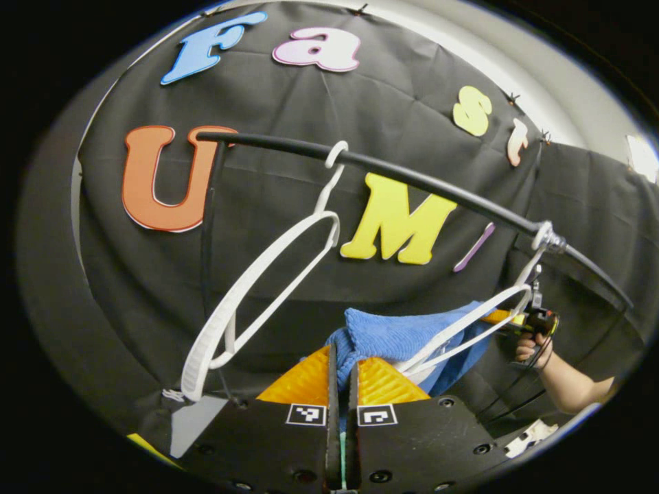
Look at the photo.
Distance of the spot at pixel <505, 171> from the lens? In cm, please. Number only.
59.0

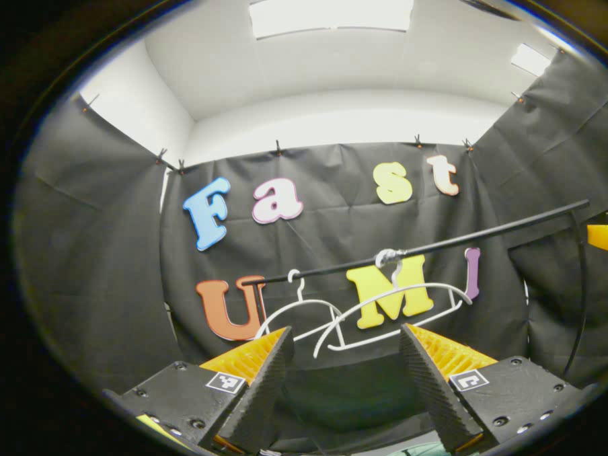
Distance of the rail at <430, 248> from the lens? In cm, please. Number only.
30.7

